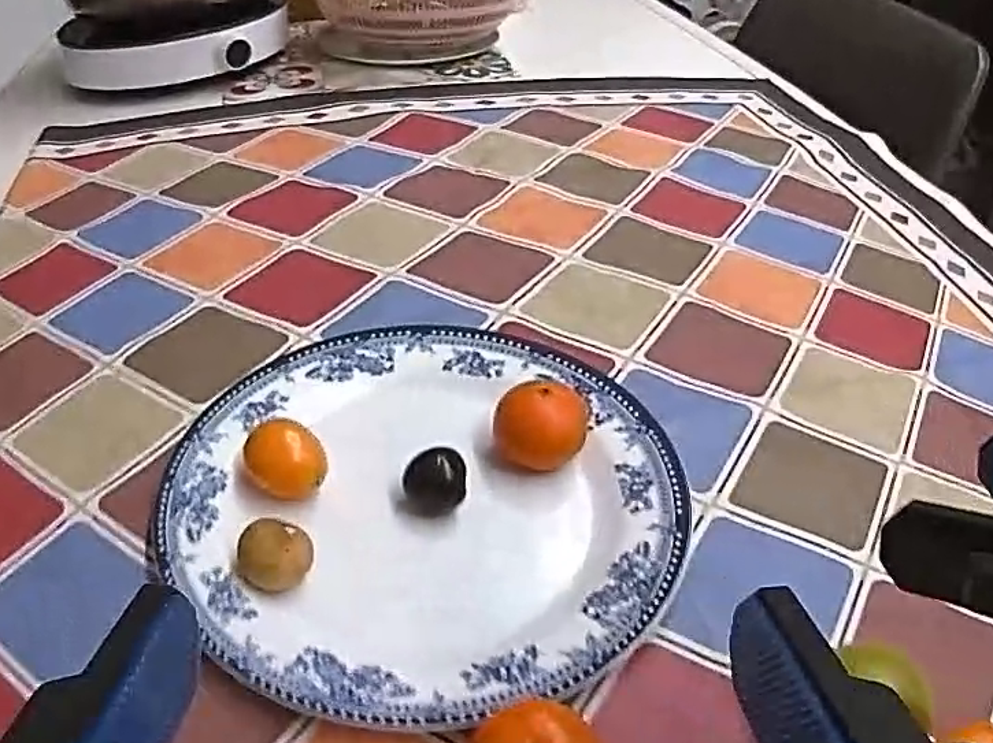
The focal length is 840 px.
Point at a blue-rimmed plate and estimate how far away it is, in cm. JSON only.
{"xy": [417, 623], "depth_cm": 30.1}
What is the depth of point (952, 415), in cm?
40.0
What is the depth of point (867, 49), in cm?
77.6
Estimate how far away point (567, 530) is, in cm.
33.7
